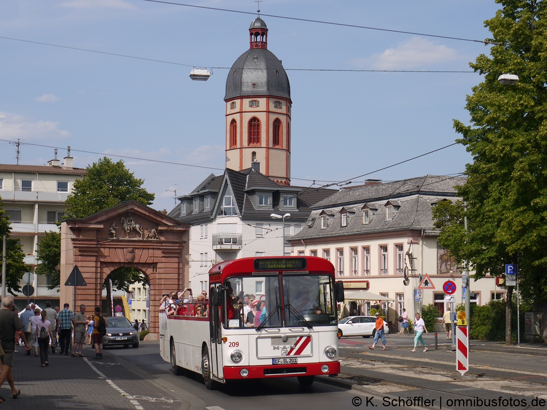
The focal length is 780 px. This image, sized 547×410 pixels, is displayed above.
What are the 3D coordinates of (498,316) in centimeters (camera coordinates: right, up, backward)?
(1068, -530, -3716)

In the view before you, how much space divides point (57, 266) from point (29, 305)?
36271 mm

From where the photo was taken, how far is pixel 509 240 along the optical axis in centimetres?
3045

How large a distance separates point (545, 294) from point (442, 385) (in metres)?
19.0

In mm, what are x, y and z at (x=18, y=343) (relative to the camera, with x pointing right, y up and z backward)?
(-11631, -6321, -35625)

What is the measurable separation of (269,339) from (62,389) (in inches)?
167

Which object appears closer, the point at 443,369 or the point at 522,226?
the point at 443,369

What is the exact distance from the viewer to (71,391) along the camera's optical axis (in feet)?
49.1

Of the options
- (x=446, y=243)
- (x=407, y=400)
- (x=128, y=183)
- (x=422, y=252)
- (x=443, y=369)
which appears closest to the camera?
(x=407, y=400)

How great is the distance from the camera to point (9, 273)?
2048 inches

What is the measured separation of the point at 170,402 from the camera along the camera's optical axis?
14.1 m

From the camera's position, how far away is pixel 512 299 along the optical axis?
120 ft

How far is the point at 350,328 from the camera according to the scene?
159 ft

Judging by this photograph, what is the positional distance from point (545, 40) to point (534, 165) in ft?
15.7

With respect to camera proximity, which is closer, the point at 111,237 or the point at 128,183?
the point at 111,237

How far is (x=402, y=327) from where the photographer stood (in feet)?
172

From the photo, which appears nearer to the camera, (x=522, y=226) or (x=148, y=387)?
(x=148, y=387)

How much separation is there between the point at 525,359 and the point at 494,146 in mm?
9250

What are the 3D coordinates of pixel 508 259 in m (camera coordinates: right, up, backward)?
(10.25, -2.37, -34.12)

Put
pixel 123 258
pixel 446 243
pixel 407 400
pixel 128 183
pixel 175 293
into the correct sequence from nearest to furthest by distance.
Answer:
1. pixel 407 400
2. pixel 175 293
3. pixel 446 243
4. pixel 123 258
5. pixel 128 183

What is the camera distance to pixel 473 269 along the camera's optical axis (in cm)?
3556

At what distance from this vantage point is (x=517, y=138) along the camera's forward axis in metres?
30.3

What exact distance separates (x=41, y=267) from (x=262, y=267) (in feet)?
170
